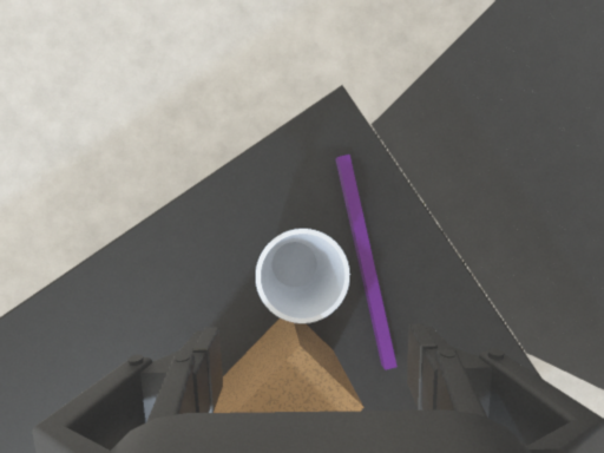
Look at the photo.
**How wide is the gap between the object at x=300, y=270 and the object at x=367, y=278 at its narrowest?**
2.8 centimetres

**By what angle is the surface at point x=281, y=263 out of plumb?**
90 deg

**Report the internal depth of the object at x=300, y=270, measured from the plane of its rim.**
7.3 centimetres

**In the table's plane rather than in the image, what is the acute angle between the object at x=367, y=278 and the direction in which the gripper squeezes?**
79 deg

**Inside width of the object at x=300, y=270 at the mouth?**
4.8 centimetres

